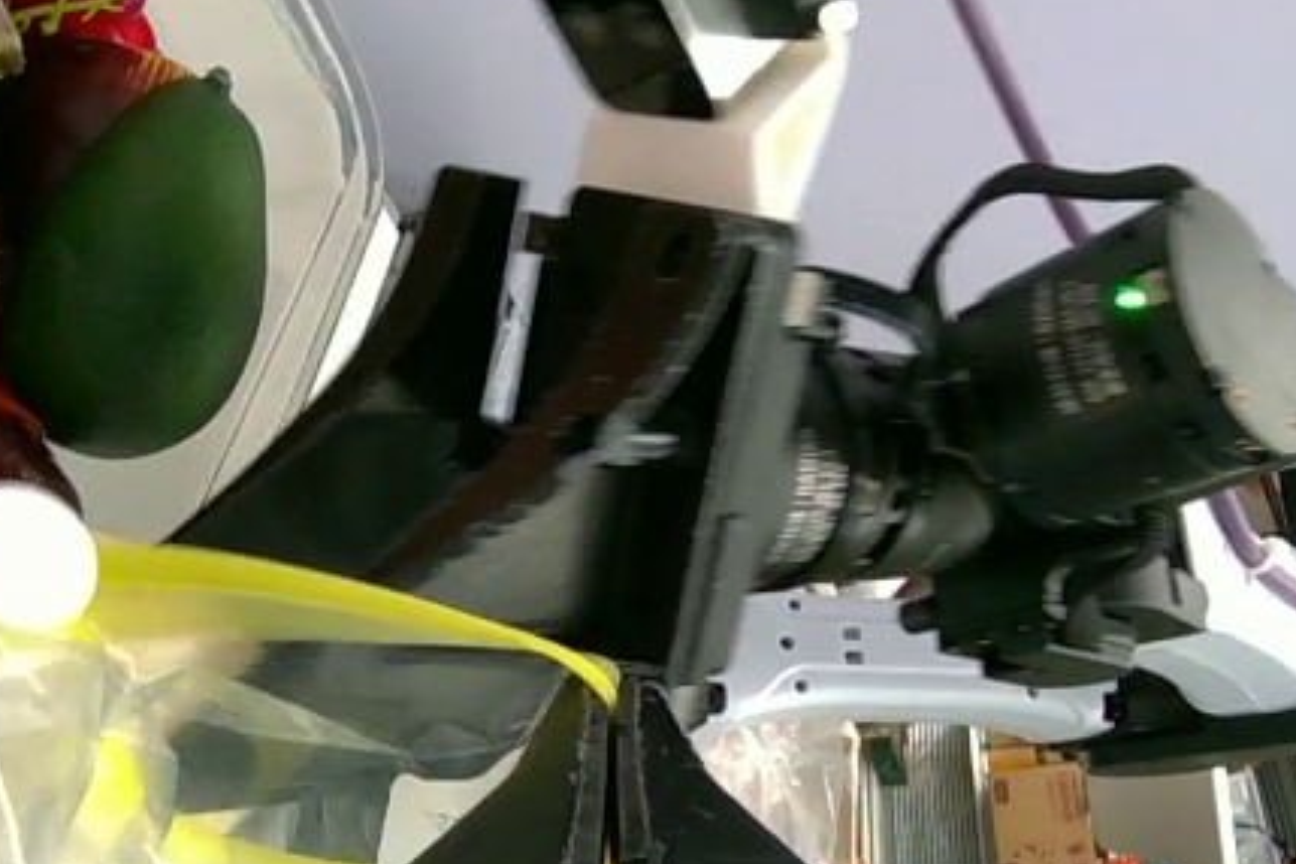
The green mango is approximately 5.7cm in width.
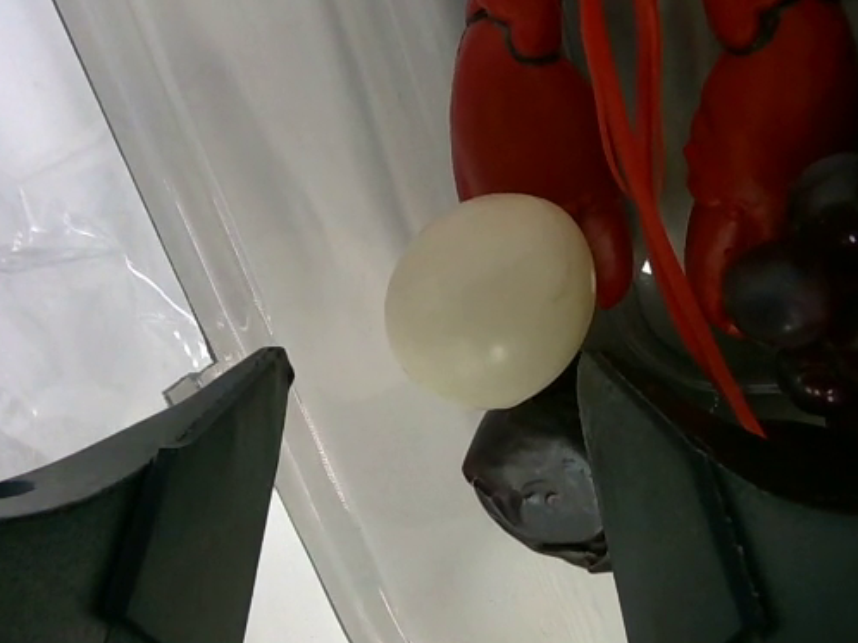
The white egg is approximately 4.4cm in width.
